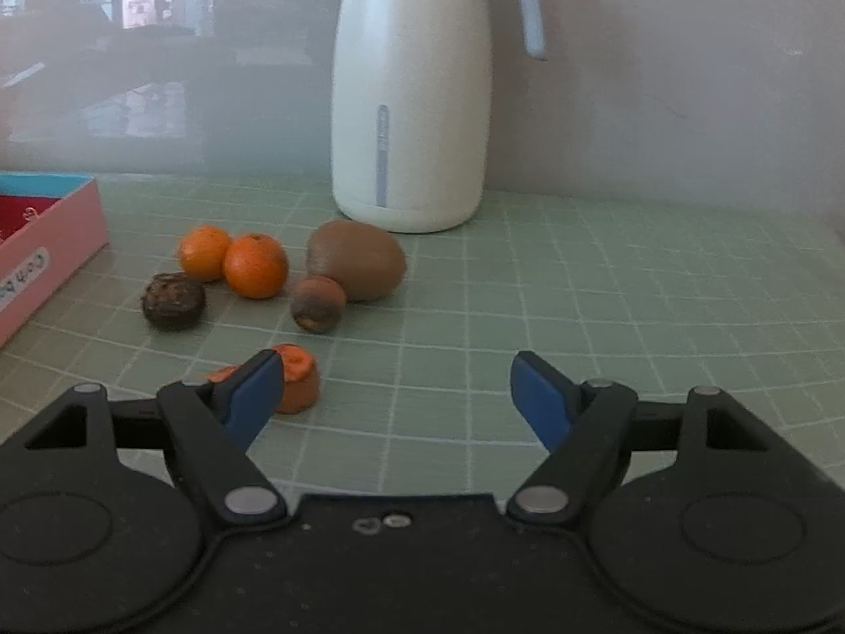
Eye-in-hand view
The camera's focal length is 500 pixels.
Query: Would a person facing the camera see the white thermos jug to the left of the dark fruit near <175, 300>?
Result: yes
Query: Looking at this photo, which side of the dark fruit near <175, 300> holds the kiwi, right or left?
Result: right
Query: If the photo were read like a map with north at the top, which of the white thermos jug or the dark fruit near <175, 300> would be further south?
Result: the dark fruit
